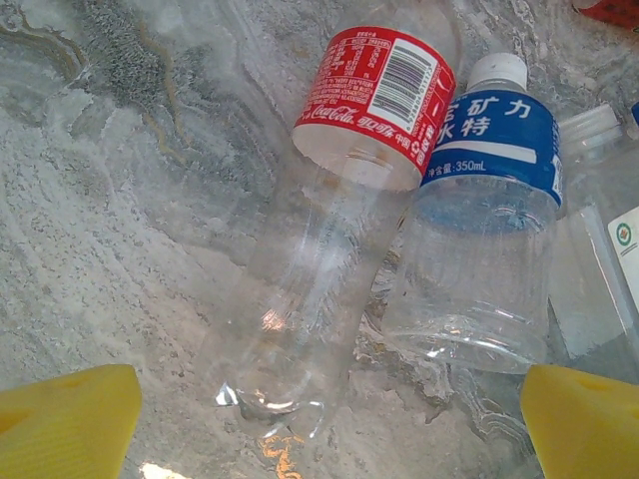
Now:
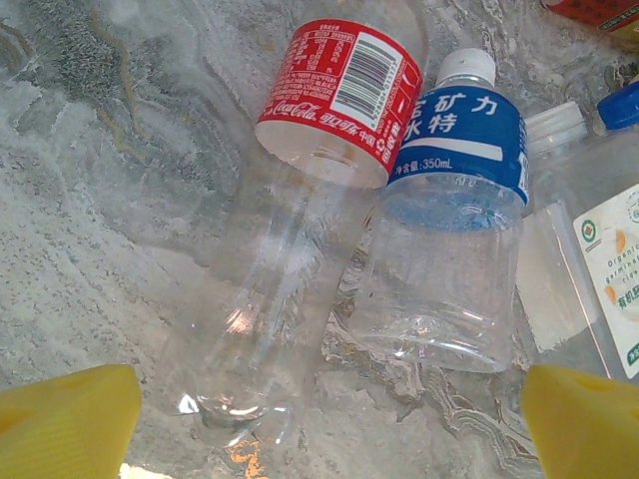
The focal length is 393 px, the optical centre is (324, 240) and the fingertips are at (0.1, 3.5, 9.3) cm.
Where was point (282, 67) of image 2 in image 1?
[319, 73]
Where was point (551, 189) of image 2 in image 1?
[585, 192]
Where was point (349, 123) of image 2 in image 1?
[386, 126]
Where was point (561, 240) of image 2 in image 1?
[595, 244]
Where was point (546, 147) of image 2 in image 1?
[579, 150]
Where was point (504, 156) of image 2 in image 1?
[538, 158]
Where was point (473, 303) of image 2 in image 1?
[507, 303]
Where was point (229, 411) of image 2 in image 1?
[265, 405]
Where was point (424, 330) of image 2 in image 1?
[457, 330]
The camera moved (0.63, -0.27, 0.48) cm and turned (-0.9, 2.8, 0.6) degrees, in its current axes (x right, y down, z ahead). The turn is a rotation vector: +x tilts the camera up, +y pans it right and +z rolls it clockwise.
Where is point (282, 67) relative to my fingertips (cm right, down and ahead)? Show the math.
Same point in image 1: (319, 73)
Lens distortion: small
With the camera's turn undone = (319, 73) rotated by (0.9, -2.8, -0.6) degrees = (298, 65)
Disparity in x = 298 - 282 = 16 px
Pixels from centre = 298 - 324 = -26 px
Depth = (focal length * move right - pixels from centre * move ahead) / disparity = (393 * 0.63 - (-26) * 0.48) / 16 = (247.59 - (-12.48)) / 16 = 260.07 / 16 = 16.3 cm
Right of the camera = (x - centre x) * depth / focal length = (282 - 324) * 16.3 / 393 = -1.7 cm
Down from the camera = (y - centre y) * depth / focal length = (67 - 240) * 16.3 / 393 = -7.2 cm
Offset = (right, down, depth) - fingertips = (-1.7, -7.2, 16.3) - (0.1, 3.5, 9.3) = (-1.8, -10.7, 7.0) cm
Is that point where the fingertips would close? no
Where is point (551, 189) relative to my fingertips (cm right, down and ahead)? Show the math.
Same point in image 1: (585, 192)
Lens distortion: small
With the camera's turn undone = (585, 192) rotated by (0.9, -2.8, -0.6) degrees = (558, 185)
Disparity in x = 558 - 551 = 7 px, too small to triangulate
Estimated depth ~ 19.0 cm
Right of the camera = (x - centre x) * depth / focal length = (551 - 324) * 19.0 / 393 = 11.0 cm
Down from the camera = (y - centre y) * depth / focal length = (189 - 240) * 19.0 / 393 = -2.5 cm
Offset = (right, down, depth) - fingertips = (11.0, -2.5, 19.0) - (0.1, 3.5, 9.3) = (10.9, -6.0, 9.7) cm
Is that point where the fingertips would close? no
